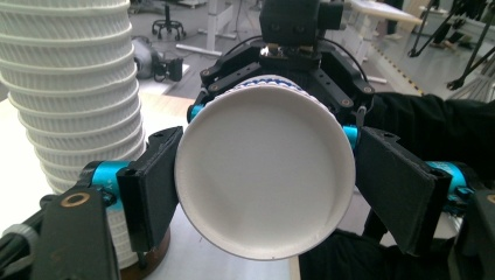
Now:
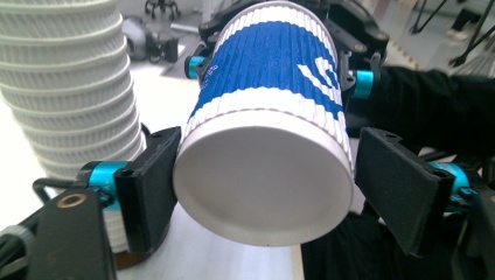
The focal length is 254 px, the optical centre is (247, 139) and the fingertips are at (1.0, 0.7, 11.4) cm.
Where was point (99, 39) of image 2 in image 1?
[113, 67]
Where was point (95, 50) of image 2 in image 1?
[108, 77]
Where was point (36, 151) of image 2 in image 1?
[46, 168]
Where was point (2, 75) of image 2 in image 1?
[24, 99]
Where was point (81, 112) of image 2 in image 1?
[91, 133]
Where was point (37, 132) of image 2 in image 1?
[49, 151]
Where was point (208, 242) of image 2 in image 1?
[208, 259]
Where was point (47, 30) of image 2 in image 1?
[67, 61]
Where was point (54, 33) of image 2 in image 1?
[73, 63]
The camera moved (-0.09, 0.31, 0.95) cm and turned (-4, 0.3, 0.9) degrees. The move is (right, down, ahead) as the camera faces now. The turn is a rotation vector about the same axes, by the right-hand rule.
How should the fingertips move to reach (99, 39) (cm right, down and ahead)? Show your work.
In image 1: (113, 67)
Lens distortion: small, but the point shifts too little to triangulate reliably
Estimated depth ≈ 14.5 cm
Right of the camera = (x − centre x) × depth / focal length = (99 − 247) × 14.5 / 254 = -8.4 cm
Down from the camera = (y − centre y) × depth / focal length = (39 − 139) × 14.5 / 254 = -5.7 cm
From the fingertips = (right, down, depth) − fingertips = (-8.4, -5.7, 14.5) − (1.0, 0.7, 11.4) = (-9.4, -6.4, 3.1) cm
Between the fingers? no
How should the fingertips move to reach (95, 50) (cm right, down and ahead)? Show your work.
In image 1: (108, 77)
Lens distortion: small
With the camera's turn undone = (108, 77) rotated by (4, -0.3, -0.9) degrees = (102, 60)
Disparity in y = 60 − 50 = 10 px
Pixels from centre = 60 − 139 = -79 px
Depth = (focal length × move down − pixels from centre × move ahead) / disparity = (254 × 0.31 − (-79) × 0.95) / 10 = (78.74 − (-75.05)) / 10 = 153.79 / 10 = 15.4 cm
Right of the camera = (x − centre x) × depth / focal length = (95 − 247) × 15.4 / 254 = -9.2 cm
Down from the camera = (y − centre y) × depth / focal length = (50 − 139) × 15.4 / 254 = -5.4 cm
From the fingertips = (right, down, depth) − fingertips = (-9.2, -5.4, 15.4) − (1.0, 0.7, 11.4) = (-10.2, -6.1, 4.0) cm
Between the fingers? no
